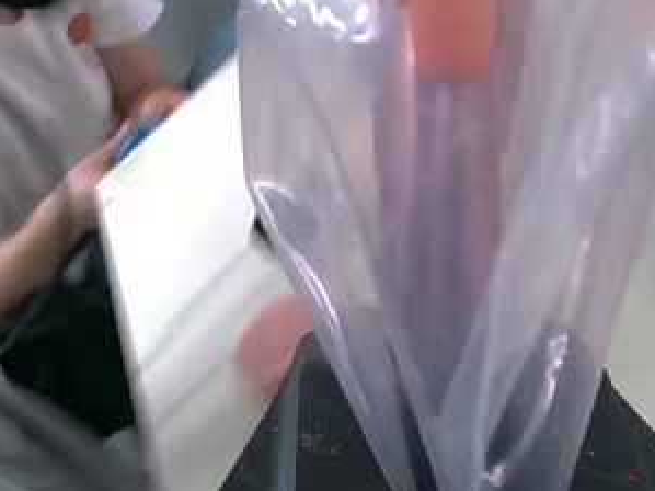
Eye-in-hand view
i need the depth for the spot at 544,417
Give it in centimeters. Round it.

6 centimeters

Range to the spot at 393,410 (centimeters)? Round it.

7 centimeters

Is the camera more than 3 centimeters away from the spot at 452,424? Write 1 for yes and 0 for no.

1

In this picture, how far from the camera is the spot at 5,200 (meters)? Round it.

1.19 meters

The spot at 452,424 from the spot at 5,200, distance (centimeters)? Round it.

121 centimeters

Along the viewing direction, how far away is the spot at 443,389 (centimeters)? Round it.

7 centimeters

